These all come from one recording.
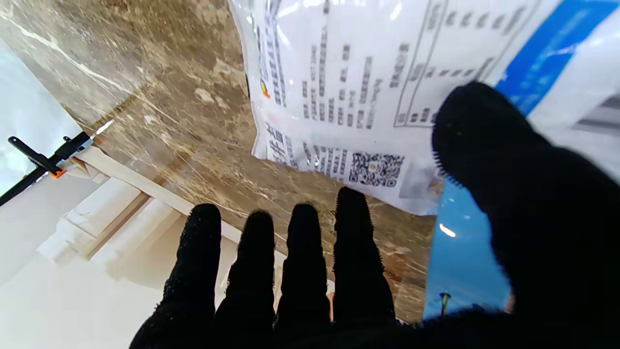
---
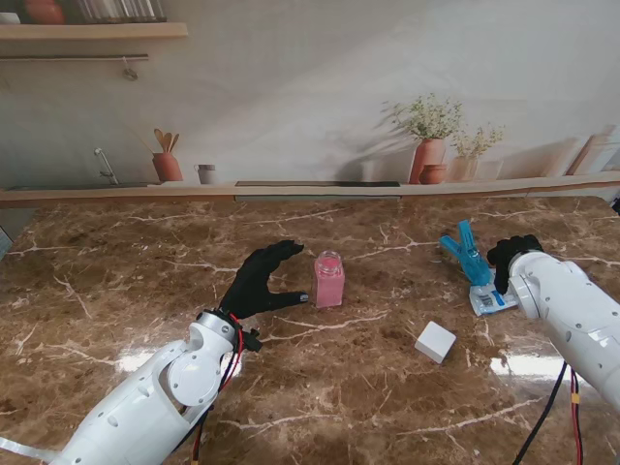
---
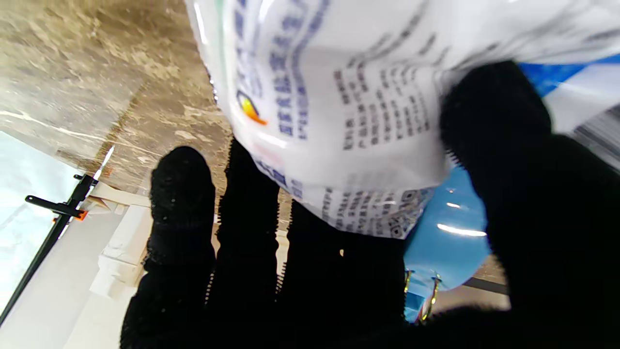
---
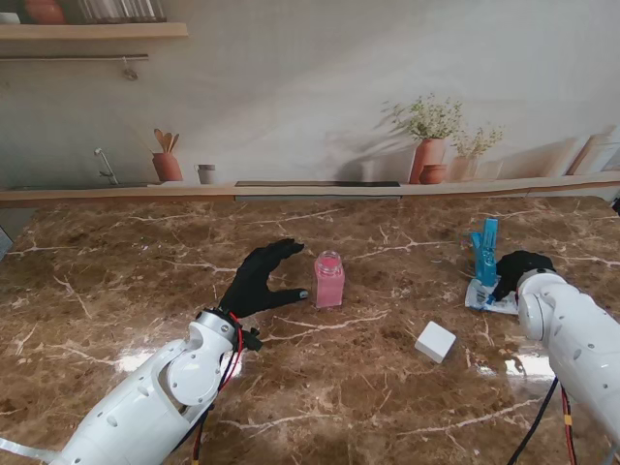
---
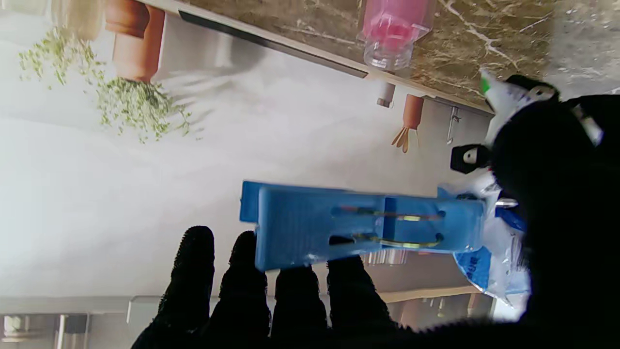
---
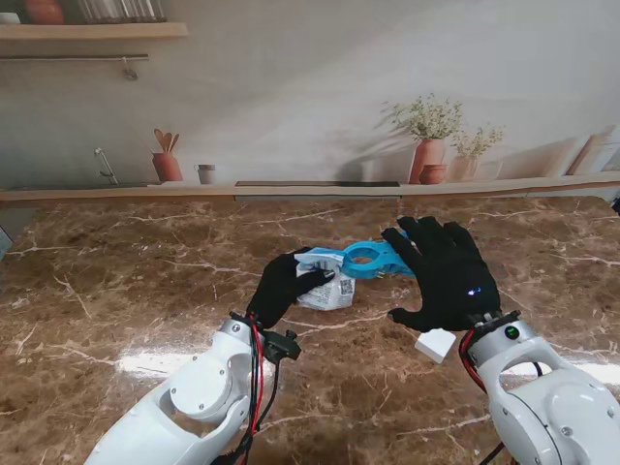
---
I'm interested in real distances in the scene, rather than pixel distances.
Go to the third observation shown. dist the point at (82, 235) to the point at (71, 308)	14.6 centimetres
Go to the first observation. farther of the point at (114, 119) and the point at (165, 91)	the point at (114, 119)
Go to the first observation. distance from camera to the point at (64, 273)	45.5 centimetres
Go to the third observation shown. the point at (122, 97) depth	15.6 centimetres
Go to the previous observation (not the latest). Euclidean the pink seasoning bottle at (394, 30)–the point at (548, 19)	26.7 centimetres
